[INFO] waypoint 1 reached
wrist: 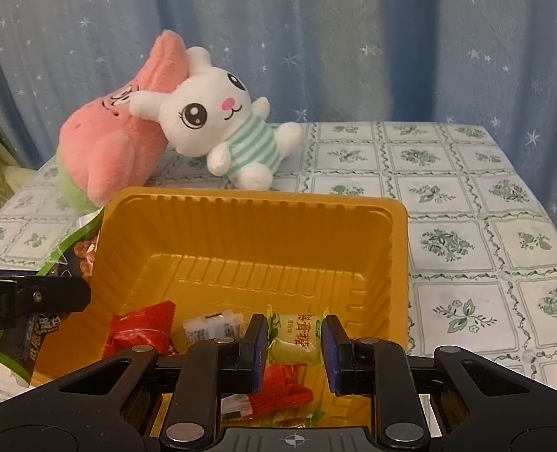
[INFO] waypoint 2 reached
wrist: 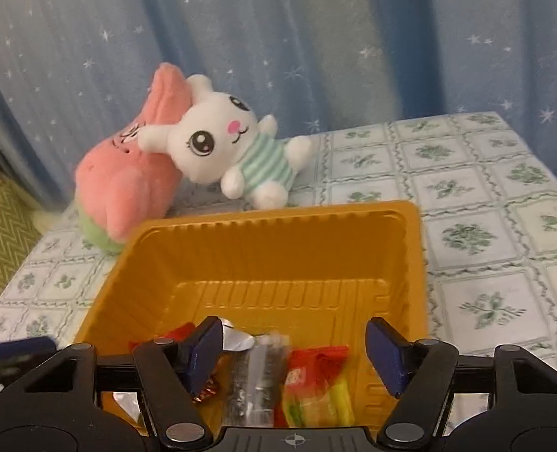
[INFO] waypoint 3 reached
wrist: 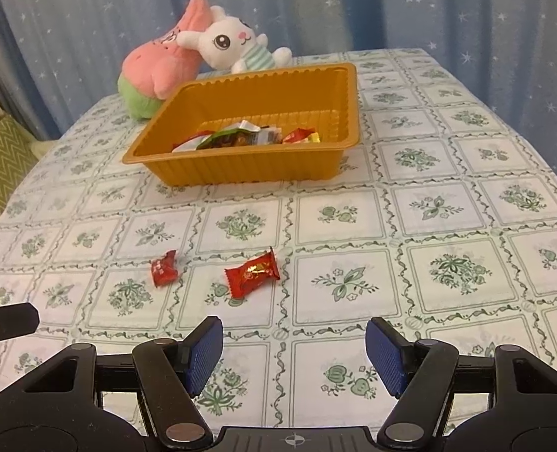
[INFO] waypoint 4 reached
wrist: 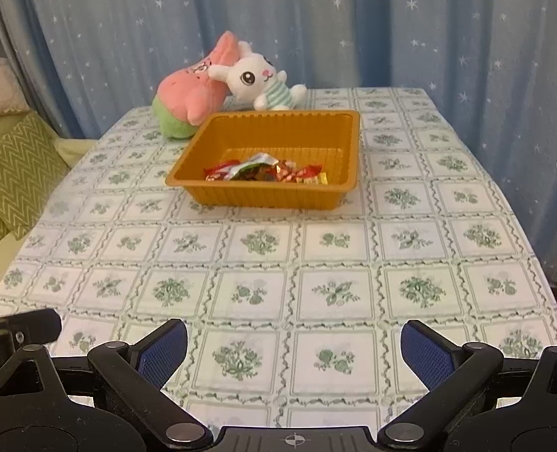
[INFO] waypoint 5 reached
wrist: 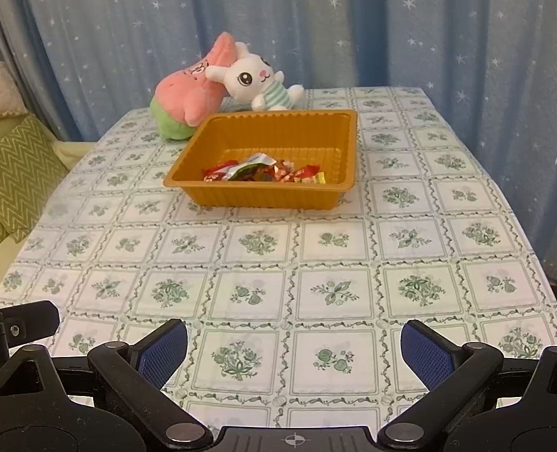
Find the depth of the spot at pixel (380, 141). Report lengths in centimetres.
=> 64.4 cm
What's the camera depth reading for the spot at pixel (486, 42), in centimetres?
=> 74.5 cm
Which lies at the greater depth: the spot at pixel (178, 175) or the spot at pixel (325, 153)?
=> the spot at pixel (325, 153)
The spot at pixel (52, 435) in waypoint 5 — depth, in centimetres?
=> 4.9 cm
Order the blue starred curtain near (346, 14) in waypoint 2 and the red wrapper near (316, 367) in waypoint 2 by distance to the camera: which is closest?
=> the red wrapper
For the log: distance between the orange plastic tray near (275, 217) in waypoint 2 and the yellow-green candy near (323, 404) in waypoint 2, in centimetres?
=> 15.6 cm
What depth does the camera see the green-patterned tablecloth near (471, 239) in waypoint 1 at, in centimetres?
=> 33.6 cm
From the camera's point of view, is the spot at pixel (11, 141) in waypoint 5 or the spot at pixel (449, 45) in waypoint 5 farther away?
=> the spot at pixel (11, 141) in waypoint 5
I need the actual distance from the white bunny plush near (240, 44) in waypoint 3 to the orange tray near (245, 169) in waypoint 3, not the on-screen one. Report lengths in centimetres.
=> 30.3 cm
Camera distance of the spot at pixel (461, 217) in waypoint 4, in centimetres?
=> 47.6 cm
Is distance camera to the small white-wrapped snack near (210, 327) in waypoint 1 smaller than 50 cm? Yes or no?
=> yes
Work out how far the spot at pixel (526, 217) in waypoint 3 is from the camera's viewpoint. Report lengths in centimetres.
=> 31.0 cm
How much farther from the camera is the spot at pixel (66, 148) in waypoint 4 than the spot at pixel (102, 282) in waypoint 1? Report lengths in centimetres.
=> 99.2 cm
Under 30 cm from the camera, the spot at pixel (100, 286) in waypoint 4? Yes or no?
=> no
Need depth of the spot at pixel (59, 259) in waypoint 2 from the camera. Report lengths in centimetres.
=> 50.3 cm
